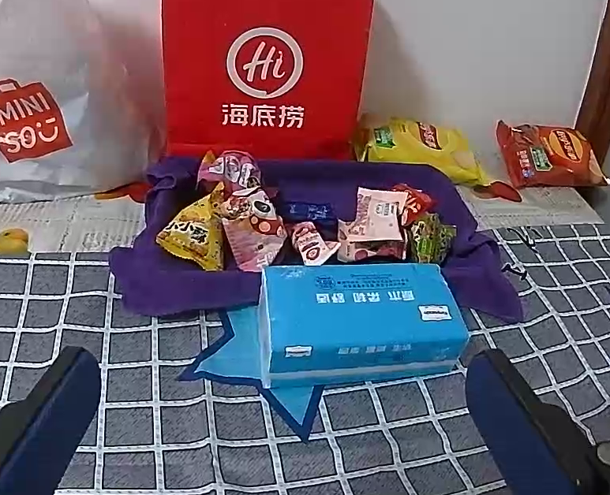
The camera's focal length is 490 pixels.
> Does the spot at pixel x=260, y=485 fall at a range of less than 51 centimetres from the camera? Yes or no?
yes
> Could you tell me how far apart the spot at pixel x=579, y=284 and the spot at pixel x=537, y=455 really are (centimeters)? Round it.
roughly 50 centimetres
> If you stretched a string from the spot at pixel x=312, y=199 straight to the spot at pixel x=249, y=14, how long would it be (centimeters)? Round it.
roughly 22 centimetres
